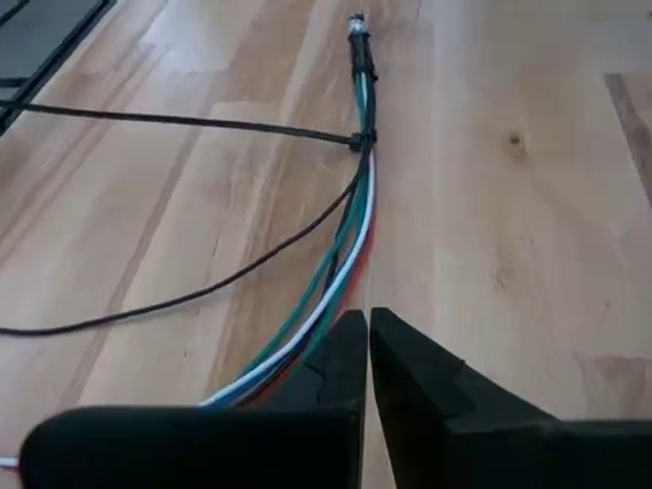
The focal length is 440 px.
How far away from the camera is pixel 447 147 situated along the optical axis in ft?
0.732

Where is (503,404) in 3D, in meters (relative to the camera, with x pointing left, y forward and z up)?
(-0.025, 0.061, -0.022)

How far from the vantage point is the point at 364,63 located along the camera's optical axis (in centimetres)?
26.2

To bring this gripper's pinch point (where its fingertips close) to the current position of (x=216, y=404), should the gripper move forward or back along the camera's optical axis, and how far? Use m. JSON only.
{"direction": "forward", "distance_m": 0.048}

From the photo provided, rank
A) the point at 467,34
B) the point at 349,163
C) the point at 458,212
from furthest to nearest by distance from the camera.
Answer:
1. the point at 467,34
2. the point at 349,163
3. the point at 458,212

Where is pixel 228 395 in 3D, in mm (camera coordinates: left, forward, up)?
(35, 157, -54)

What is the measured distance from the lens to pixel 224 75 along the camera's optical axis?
0.953ft

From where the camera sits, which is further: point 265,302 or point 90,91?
point 90,91

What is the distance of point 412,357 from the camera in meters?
0.076

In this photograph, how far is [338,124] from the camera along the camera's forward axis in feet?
0.803

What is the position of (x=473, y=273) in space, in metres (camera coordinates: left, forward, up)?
(-0.060, 0.178, -0.012)

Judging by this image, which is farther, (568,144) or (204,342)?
(568,144)

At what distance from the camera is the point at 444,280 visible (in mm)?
178

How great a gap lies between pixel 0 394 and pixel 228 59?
0.773ft

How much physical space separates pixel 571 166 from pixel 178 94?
23.3 centimetres

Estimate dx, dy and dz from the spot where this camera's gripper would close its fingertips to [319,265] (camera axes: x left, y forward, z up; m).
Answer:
(0.013, 0.081, 0.010)

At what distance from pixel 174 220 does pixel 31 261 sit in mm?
72

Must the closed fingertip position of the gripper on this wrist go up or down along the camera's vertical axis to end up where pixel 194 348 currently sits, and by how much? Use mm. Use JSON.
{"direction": "down", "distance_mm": 23}

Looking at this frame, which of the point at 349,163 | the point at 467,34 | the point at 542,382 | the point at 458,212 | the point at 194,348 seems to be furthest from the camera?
the point at 467,34

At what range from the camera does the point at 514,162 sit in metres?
0.211

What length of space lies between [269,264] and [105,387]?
81 mm

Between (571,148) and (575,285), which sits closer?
(575,285)

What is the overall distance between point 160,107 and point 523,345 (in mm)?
246

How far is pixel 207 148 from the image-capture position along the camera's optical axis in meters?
0.248

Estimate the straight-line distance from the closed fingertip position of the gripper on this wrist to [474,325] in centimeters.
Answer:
7.3

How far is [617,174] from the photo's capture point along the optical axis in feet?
0.651

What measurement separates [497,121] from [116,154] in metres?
0.214
